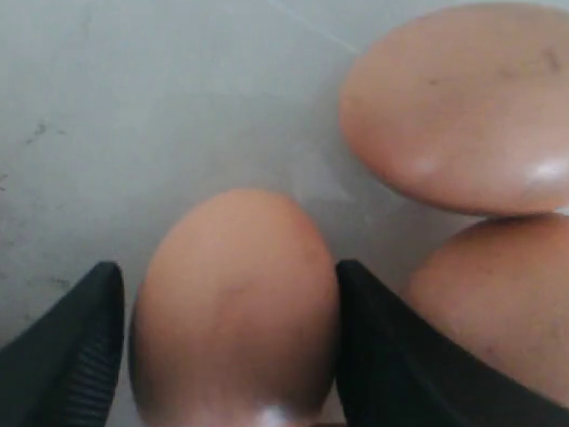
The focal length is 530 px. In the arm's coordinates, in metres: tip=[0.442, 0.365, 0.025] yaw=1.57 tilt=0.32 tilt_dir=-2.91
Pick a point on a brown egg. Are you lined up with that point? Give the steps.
Brown egg: at (234, 322)
Spot straight below the gripper: (229, 299)
Gap right in the picture ≈ 0.002 m
Gap up in the picture ≈ 0.004 m
Picture right, in the arm's axes = (cos(yaw), sin(yaw)) = (cos(1.57), sin(1.57)) = (0.001, 1.000)
Picture up, in the arm's axes = (-sin(yaw), cos(yaw)) = (-1.000, 0.001)
Move = gap right · picture right + gap up · picture up = 0.002 · (0.001, 1.000) + 0.004 · (-1.000, 0.001) = (-0.004, 0.002) m
Goal = tip + move = (0.442, 0.365) + (-0.004, 0.002) = (0.438, 0.367) m
Length of the move = √((-0.004)² + 0.002²) = 0.004 m
Lined up (within 0.02 m)? 0.004 < 0.02, so yes
